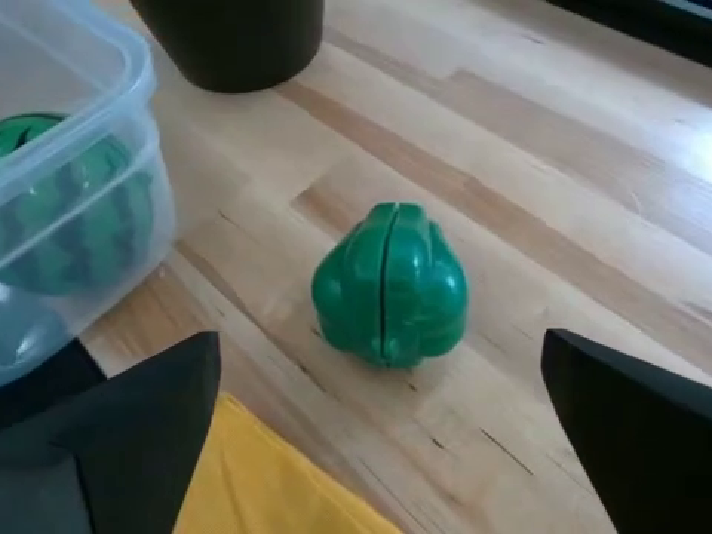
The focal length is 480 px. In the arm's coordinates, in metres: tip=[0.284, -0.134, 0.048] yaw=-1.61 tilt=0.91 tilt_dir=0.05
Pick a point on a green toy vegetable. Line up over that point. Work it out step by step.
Green toy vegetable: at (387, 303)
Where the gripper would land: (393, 416)
Offset right in the image: about 0.000 m
Offset up in the image: about 0.022 m
Image right, in the arm's axes = (cos(yaw), sin(yaw)) = (cos(-1.61), sin(-1.61)) = (-0.039, -0.999)
Image up, in the arm's axes = (-sin(yaw), cos(yaw)) = (0.999, -0.039)
Move = offset right * image right + offset up * image up = 0.000 * (-0.039, -0.999) + 0.022 * (0.999, -0.039) = (0.022, -0.001) m
Target = tip + move = (0.284, -0.134) + (0.022, -0.001) = (0.306, -0.135) m
Distance to move = sqrt(0.022^2 + (-0.001)^2) = 0.022 m
Already lined up (within 0.02 m)? 0.022 >= 0.02, so no
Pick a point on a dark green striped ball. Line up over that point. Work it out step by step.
Dark green striped ball: at (39, 208)
Where the gripper would land: (393, 416)
Offset right in the image: about -0.090 m
Offset up in the image: about 0.038 m
Image right, in the arm's axes = (cos(yaw), sin(yaw)) = (cos(-1.61), sin(-1.61)) = (-0.039, -0.999)
Image up, in the arm's axes = (-sin(yaw), cos(yaw)) = (0.999, -0.039)
Move = offset right * image right + offset up * image up = -0.090 * (-0.039, -0.999) + 0.038 * (0.999, -0.039) = (0.041, 0.088) m
Target = tip + move = (0.284, -0.134) + (0.041, 0.088) = (0.325, -0.046) m
Distance to move = sqrt(0.041^2 + 0.088^2) = 0.097 m
Already lined up (within 0.02 m)? 0.097 >= 0.02, so no
